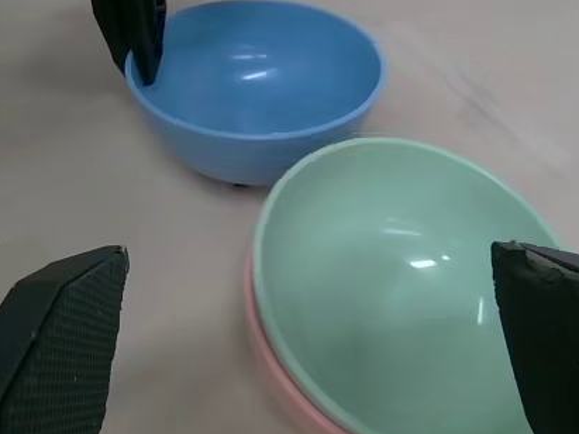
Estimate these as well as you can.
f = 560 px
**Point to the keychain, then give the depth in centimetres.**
I don't see any keychain in this image.

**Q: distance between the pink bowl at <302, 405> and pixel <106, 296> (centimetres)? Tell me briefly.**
Estimated: 12.8 cm.

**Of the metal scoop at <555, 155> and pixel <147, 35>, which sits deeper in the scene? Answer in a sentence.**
I don't see any metal scoop in this image.

